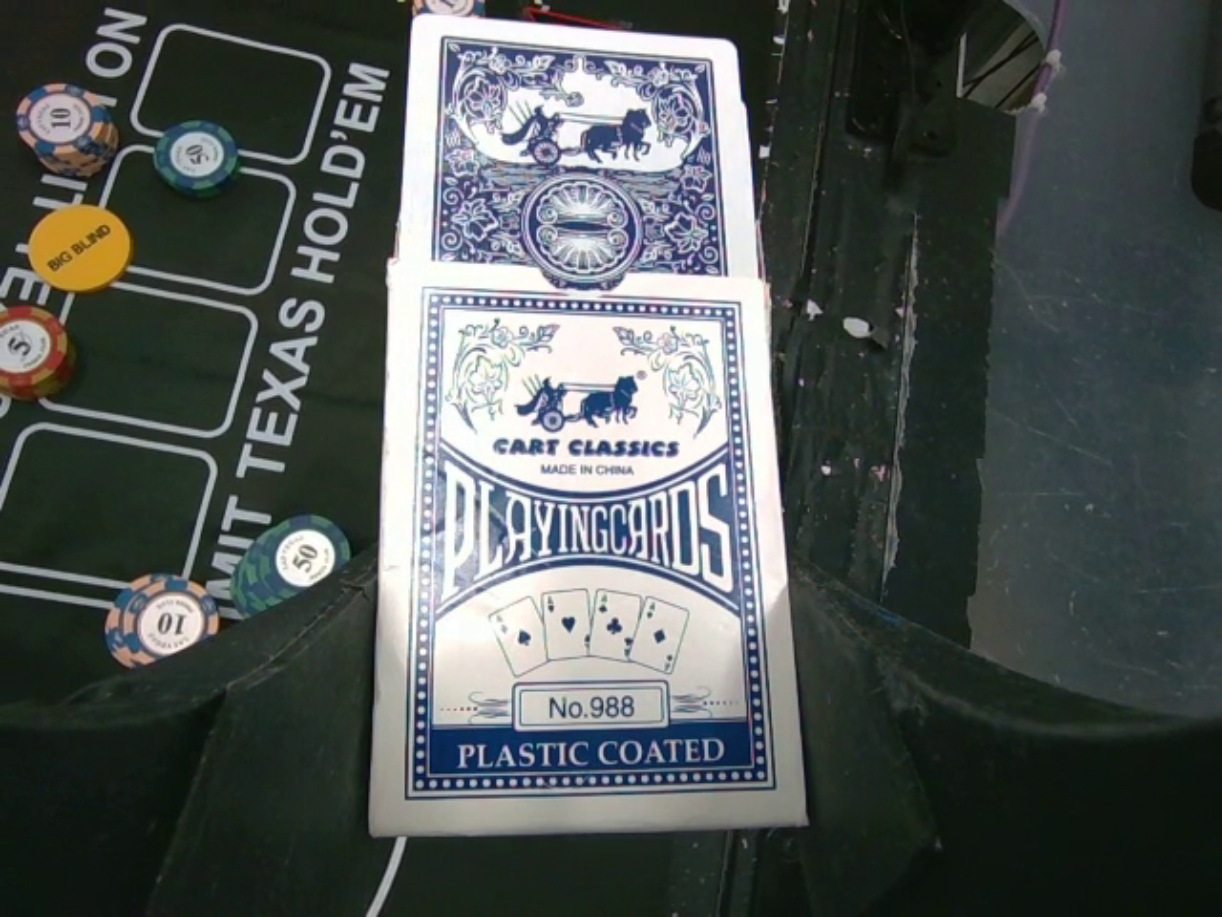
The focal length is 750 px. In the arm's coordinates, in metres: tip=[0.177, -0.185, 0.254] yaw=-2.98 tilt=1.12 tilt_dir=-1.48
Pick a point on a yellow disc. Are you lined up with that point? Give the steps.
Yellow disc: pixel (79, 243)
Where the gripper would land if it went straight down: (587, 556)
Offset right in the image ≈ -0.232 m
Offset up in the image ≈ 0.180 m
Image right, in the arm's axes = (cos(yaw), sin(yaw)) = (cos(-2.98), sin(-2.98)) = (-0.987, -0.161)
Image up, in the arm's axes = (-sin(yaw), cos(yaw)) = (0.161, -0.987)
Move = offset right × image right + offset up × image up = -0.232 × (-0.987, -0.161) + 0.180 × (0.161, -0.987) = (0.258, -0.140) m
Goal = tip + move = (0.177, -0.185) + (0.258, -0.140) = (0.435, -0.325) m
Distance to move = √(0.258² + (-0.140)²) = 0.294 m
Lined up (within 0.02 m)? 0.294 ≥ 0.02, so no
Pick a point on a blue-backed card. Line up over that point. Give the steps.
Blue-backed card: pixel (583, 153)
Where the gripper would land if it went straight down: (587, 556)
Offset right in the image ≈ -0.007 m
Offset up in the image ≈ 0.067 m
Image right, in the arm's axes = (cos(yaw), sin(yaw)) = (cos(-2.98), sin(-2.98)) = (-0.987, -0.161)
Image up, in the arm's axes = (-sin(yaw), cos(yaw)) = (0.161, -0.987)
Move = offset right × image right + offset up × image up = -0.007 × (-0.987, -0.161) + 0.067 × (0.161, -0.987) = (0.018, -0.065) m
Goal = tip + move = (0.177, -0.185) + (0.018, -0.065) = (0.195, -0.250) m
Distance to move = √(0.018² + (-0.065)²) = 0.067 m
Lined up to begin with (within 0.02 m)? 0.067 ≥ 0.02, so no
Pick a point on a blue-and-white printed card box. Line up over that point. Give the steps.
Blue-and-white printed card box: pixel (587, 639)
Where the gripper would land if it went straight down: (587, 556)
Offset right in the image ≈ -0.006 m
Offset up in the image ≈ -0.016 m
Image right, in the arm's axes = (cos(yaw), sin(yaw)) = (cos(-2.98), sin(-2.98)) = (-0.987, -0.161)
Image up, in the arm's axes = (-sin(yaw), cos(yaw)) = (0.161, -0.987)
Move = offset right × image right + offset up × image up = -0.006 × (-0.987, -0.161) + (-0.016) × (0.161, -0.987) = (0.003, 0.017) m
Goal = tip + move = (0.177, -0.185) + (0.003, 0.017) = (0.180, -0.168) m
Distance to move = √(0.003² + 0.017²) = 0.017 m
Lined up to begin with (within 0.02 m)? 0.017 < 0.02, so yes
